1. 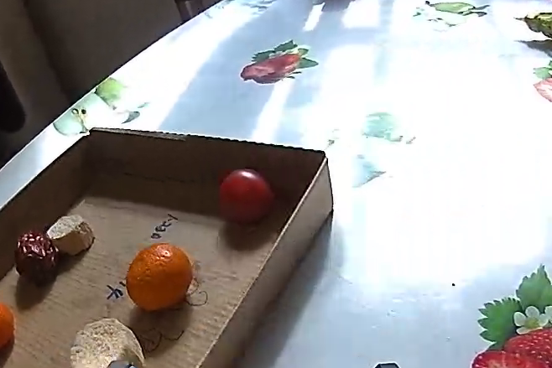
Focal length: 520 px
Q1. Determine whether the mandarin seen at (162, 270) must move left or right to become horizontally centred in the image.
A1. right

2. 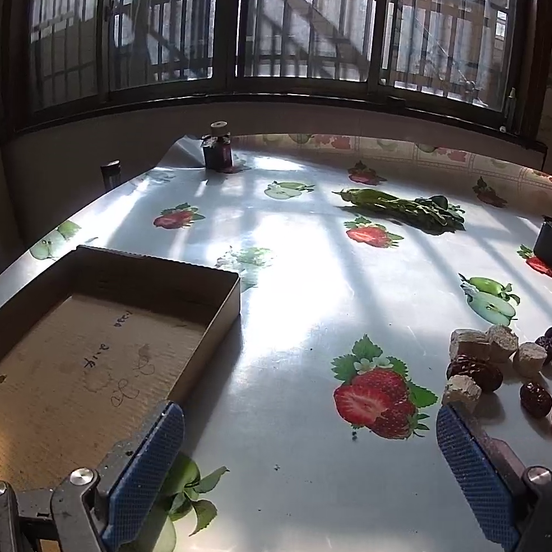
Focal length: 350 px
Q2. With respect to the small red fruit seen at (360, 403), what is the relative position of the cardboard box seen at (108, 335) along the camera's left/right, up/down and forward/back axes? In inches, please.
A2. left by 8.0, then up by 1.7, then forward by 1.0

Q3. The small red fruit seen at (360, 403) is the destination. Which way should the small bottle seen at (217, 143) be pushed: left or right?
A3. right

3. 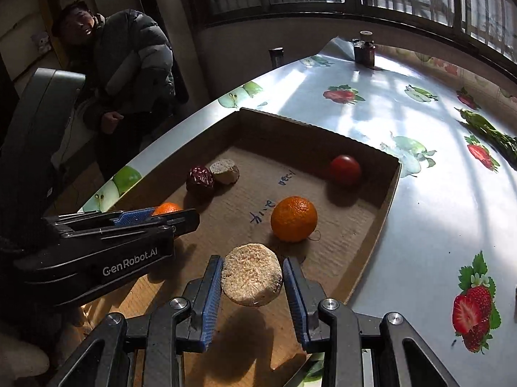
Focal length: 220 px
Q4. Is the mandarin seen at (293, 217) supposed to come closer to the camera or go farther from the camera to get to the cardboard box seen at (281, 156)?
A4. farther

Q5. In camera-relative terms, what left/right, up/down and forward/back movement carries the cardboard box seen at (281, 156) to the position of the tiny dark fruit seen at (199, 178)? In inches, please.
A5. left by 3.3, then down by 1.1, then back by 1.2

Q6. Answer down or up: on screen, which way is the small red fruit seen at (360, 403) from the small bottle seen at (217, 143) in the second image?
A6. down

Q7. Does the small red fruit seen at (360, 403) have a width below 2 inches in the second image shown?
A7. Yes

